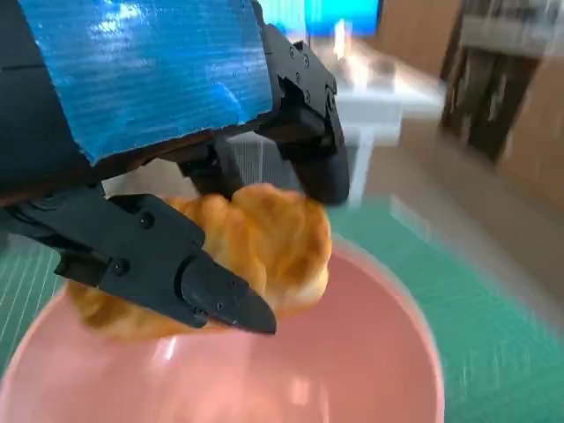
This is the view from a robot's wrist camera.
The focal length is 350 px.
> What's the 3D distance the spot at pixel x=454, y=373 to the spot at pixel x=348, y=122 (cm)?
77.7 centimeters
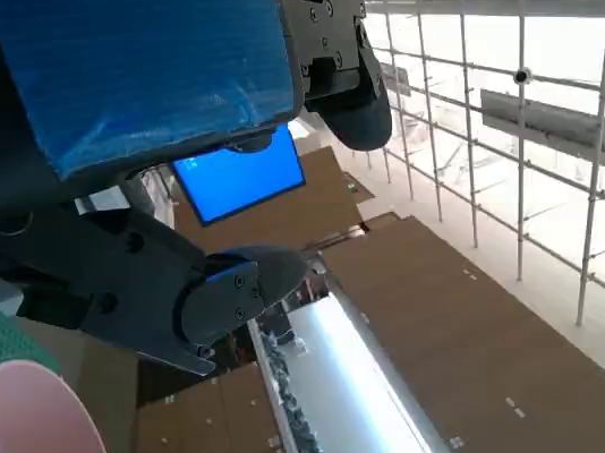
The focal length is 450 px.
> What's the 3D distance the spot at pixel x=397, y=254 to the spot at pixel x=337, y=410 (cm)?
142.4 centimeters
